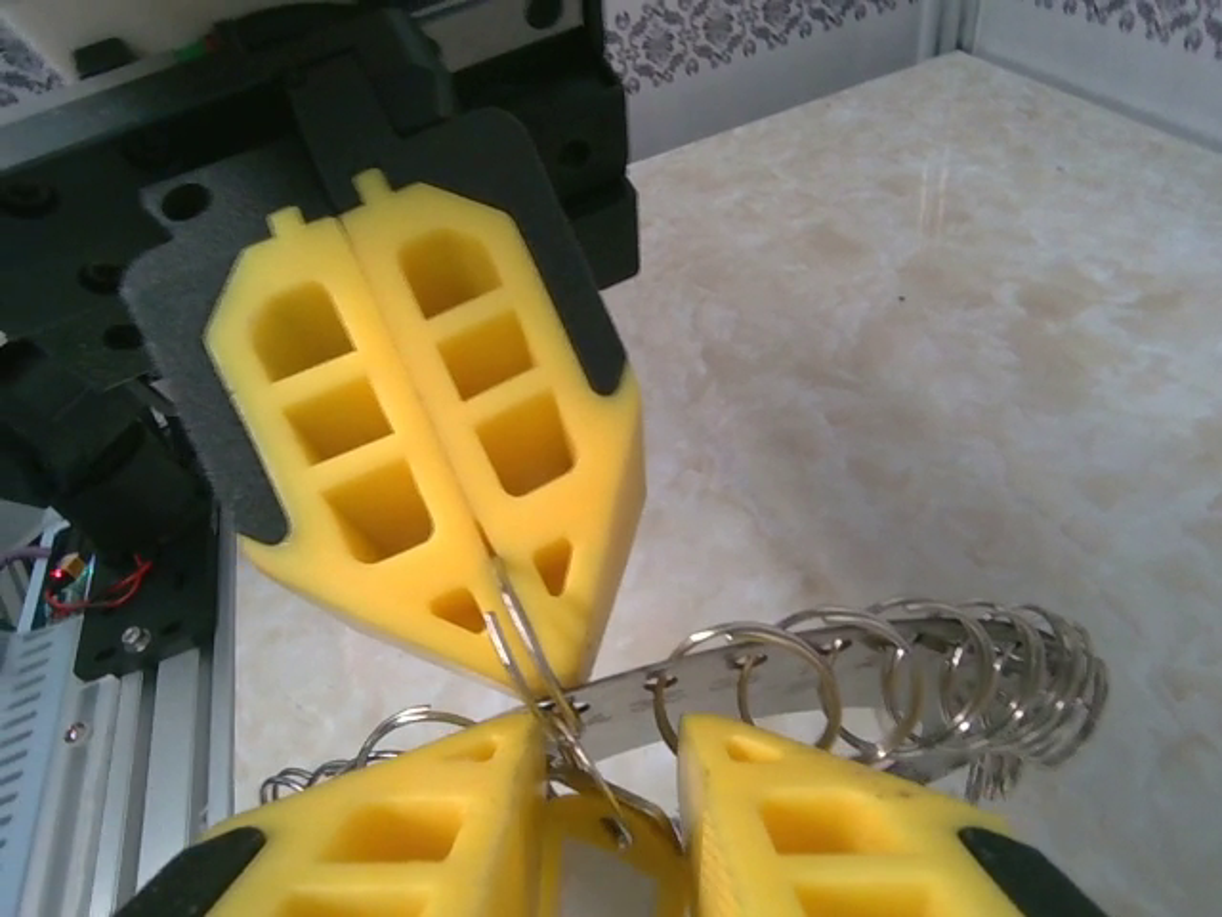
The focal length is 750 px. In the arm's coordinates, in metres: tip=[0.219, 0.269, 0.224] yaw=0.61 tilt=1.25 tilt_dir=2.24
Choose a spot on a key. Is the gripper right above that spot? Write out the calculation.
Key: at (631, 864)
Spot straight below the gripper: (620, 759)
Gap right in the picture ~ 0.000 m
Gap up in the picture ~ -0.010 m
Picture right, in the arm's axes = (cos(yaw), sin(yaw)) = (cos(0.61), sin(0.61)) = (0.820, 0.573)
Picture up, in the arm's axes = (-sin(yaw), cos(yaw)) = (-0.573, 0.820)
Move = gap right * picture right + gap up * picture up = 0.000 * (0.820, 0.573) + (-0.010) * (-0.573, 0.820) = (0.006, -0.008) m
New position = tip + move = (0.219, 0.269) + (0.006, -0.008) = (0.225, 0.261) m
Distance to move = sqrt(0.006**2 + (-0.008)**2) = 0.010 m
Lined up (within 0.02 m)? 0.010 < 0.02, so yes
